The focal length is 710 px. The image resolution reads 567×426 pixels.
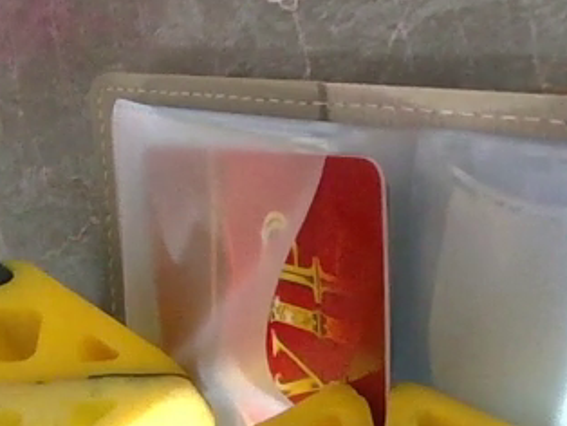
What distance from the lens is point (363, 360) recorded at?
9.0 cm

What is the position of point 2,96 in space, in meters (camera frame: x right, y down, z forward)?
(-0.070, -0.030, 0.188)

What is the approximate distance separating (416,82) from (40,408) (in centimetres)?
6.9

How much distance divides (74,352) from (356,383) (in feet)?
0.153

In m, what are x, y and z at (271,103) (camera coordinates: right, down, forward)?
(-0.002, -0.018, 0.118)

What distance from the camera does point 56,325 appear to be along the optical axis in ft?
0.387

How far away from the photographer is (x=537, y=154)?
0.273ft

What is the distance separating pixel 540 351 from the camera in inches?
3.23

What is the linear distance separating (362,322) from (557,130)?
3.4cm

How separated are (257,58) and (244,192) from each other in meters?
0.027

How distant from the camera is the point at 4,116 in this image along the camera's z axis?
0.618ft

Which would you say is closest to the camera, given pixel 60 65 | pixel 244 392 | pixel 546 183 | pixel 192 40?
pixel 546 183

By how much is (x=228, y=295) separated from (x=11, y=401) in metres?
0.033

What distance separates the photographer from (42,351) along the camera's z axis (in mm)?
114

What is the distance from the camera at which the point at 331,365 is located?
0.094 meters

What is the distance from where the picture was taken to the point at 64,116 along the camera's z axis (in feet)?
0.547

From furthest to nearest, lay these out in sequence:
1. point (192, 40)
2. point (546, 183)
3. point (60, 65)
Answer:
point (60, 65) > point (192, 40) > point (546, 183)

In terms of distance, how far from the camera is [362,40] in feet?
0.335

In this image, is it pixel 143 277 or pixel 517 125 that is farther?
pixel 143 277

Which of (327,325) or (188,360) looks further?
(188,360)

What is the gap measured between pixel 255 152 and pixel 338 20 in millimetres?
24

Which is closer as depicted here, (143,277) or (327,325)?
(327,325)

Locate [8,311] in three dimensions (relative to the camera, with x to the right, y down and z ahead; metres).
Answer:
(-0.043, 0.015, 0.120)
